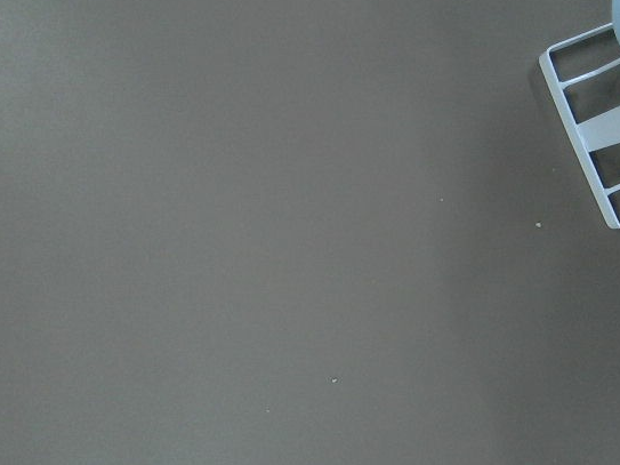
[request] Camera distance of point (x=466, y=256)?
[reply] Somewhere near 367mm.
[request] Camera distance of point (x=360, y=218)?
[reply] Somewhere near 371mm.
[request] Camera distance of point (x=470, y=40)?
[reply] Somewhere near 368mm.
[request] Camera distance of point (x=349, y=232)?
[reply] Somewhere near 371mm.
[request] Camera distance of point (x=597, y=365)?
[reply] Somewhere near 362mm.
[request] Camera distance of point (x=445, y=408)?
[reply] Somewhere near 367mm.
